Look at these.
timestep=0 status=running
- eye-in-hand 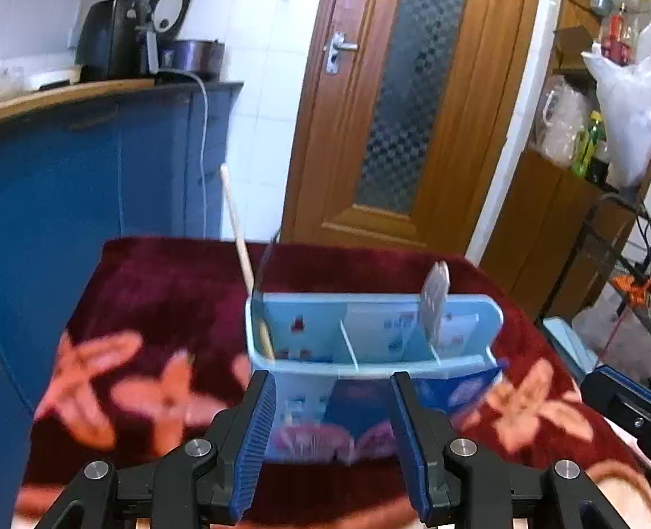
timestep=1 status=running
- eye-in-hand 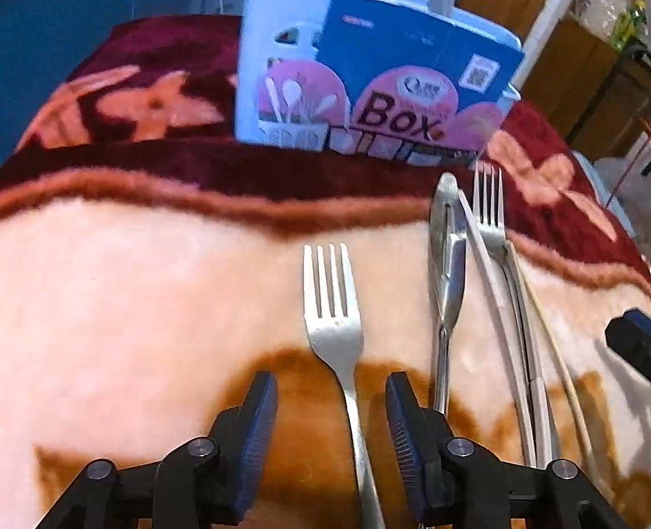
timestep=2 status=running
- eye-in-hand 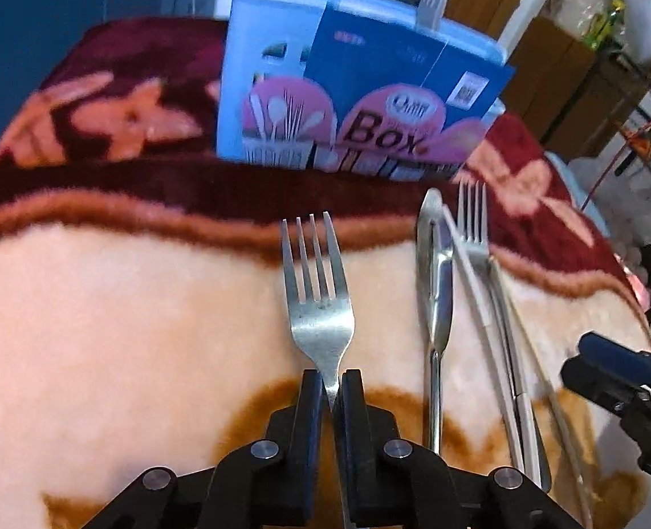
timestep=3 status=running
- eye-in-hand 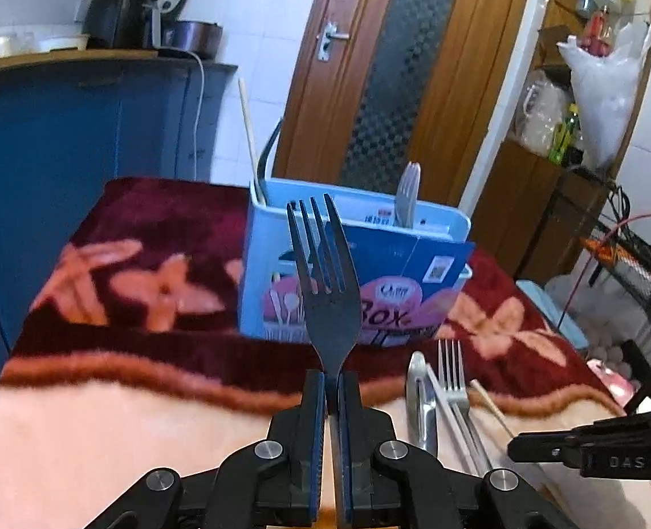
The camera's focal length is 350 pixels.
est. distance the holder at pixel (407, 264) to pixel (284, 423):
6.8 inches
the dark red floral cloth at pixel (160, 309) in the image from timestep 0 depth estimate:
13.4 inches
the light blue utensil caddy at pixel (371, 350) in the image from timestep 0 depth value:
10.3 inches
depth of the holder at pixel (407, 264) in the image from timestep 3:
9.6 inches
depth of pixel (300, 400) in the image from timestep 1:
5.0 inches
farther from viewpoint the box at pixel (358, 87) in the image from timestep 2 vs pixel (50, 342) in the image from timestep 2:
The box at pixel (358, 87) in the image from timestep 2
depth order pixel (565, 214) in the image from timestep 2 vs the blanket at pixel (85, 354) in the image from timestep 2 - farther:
Pixel (565, 214) in the image from timestep 2
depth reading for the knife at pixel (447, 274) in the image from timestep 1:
6.9 inches
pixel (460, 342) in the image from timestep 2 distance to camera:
6.7 inches
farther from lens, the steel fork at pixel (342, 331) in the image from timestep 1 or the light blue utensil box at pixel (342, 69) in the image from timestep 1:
The light blue utensil box
